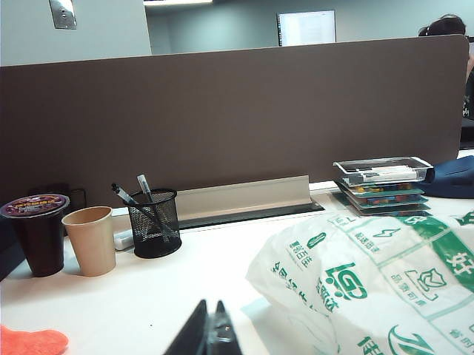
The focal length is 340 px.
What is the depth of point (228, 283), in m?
0.477
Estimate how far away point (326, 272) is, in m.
0.272
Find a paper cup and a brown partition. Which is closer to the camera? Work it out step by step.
Paper cup: pixel (90, 240), depth ~ 50.4 cm
Brown partition: pixel (237, 126), depth ~ 75.6 cm
Comparison: 50.4 < 75.6
Answer: paper cup
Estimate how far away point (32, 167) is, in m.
0.710
